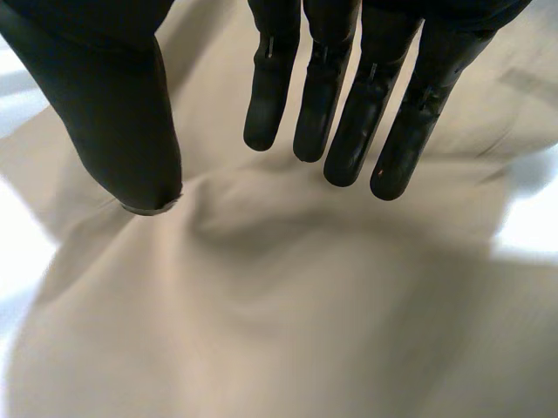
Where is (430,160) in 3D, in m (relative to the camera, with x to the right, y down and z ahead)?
(0.136, -0.040, 0.302)

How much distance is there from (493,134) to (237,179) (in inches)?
9.58

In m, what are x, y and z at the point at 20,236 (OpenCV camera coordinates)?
(-0.242, 0.029, 0.323)

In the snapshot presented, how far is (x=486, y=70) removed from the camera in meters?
0.416

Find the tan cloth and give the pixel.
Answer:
(262, 331)

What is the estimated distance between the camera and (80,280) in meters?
0.291

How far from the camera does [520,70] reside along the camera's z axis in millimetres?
408

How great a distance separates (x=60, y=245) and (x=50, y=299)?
4.9 centimetres

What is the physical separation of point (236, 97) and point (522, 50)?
1.255 feet

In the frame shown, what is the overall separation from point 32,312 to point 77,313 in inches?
1.76

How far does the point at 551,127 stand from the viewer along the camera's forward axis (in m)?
0.317

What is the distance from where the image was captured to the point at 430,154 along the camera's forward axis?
0.309 meters

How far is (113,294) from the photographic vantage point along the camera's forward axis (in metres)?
0.280

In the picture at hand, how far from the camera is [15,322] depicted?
0.940 feet

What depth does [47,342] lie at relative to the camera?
26.7 cm
